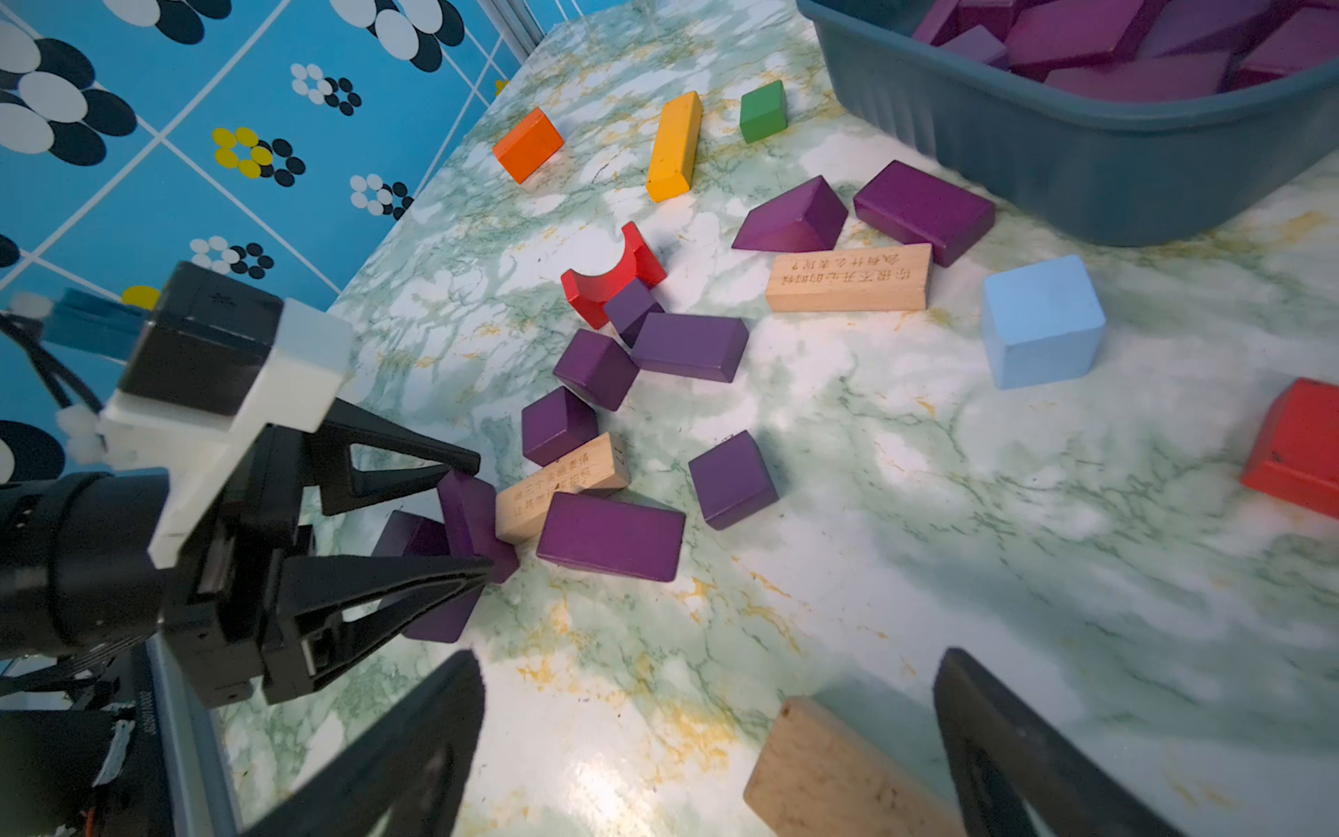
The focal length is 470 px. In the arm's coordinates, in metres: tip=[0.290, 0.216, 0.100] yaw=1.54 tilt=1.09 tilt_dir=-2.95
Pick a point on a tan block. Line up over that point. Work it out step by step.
Tan block: pixel (876, 277)
Where the gripper would land: (778, 697)
Error right in the image: about 0.058 m
Error up in the image: about 0.156 m
Image right, in the arm's axes = (cos(yaw), sin(yaw)) = (cos(1.54), sin(1.54)) = (0.031, 1.000)
Image up, in the arm's axes = (-sin(yaw), cos(yaw)) = (-1.000, 0.031)
Move = error right * image right + error up * image up = 0.058 * (0.031, 1.000) + 0.156 * (-1.000, 0.031) = (-0.154, 0.063) m
Goal = tip + move = (0.290, 0.216) + (-0.154, 0.063) = (0.136, 0.279) m
Distance to move = sqrt((-0.154)^2 + 0.063^2) = 0.166 m
Lined up to begin with (within 0.02 m)? 0.166 >= 0.02, so no
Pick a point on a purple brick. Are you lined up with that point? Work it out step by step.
Purple brick: pixel (909, 204)
Where the gripper would land: (778, 697)
Error right in the image: about 0.080 m
Error up in the image: about 0.193 m
Image right, in the arm's axes = (cos(yaw), sin(yaw)) = (cos(1.54), sin(1.54)) = (0.031, 1.000)
Image up, in the arm's axes = (-sin(yaw), cos(yaw)) = (-1.000, 0.031)
Move = error right * image right + error up * image up = 0.080 * (0.031, 1.000) + 0.193 * (-1.000, 0.031) = (-0.191, 0.086) m
Goal = tip + move = (0.290, 0.216) + (-0.191, 0.086) = (0.099, 0.302) m
Distance to move = sqrt((-0.191)^2 + 0.086^2) = 0.209 m
Lined up (within 0.02 m)? 0.209 >= 0.02, so no
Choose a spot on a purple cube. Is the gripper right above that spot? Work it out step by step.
Purple cube: pixel (732, 480)
Where the gripper would land: (778, 697)
Error right in the image: about -0.015 m
Error up in the image: about 0.076 m
Image right, in the arm's axes = (cos(yaw), sin(yaw)) = (cos(1.54), sin(1.54)) = (0.031, 1.000)
Image up, in the arm's axes = (-sin(yaw), cos(yaw)) = (-1.000, 0.031)
Move = error right * image right + error up * image up = -0.015 * (0.031, 1.000) + 0.076 * (-1.000, 0.031) = (-0.076, -0.013) m
Goal = tip + move = (0.290, 0.216) + (-0.076, -0.013) = (0.214, 0.203) m
Distance to move = sqrt((-0.076)^2 + (-0.013)^2) = 0.077 m
Lined up (within 0.02 m)? 0.077 >= 0.02, so no
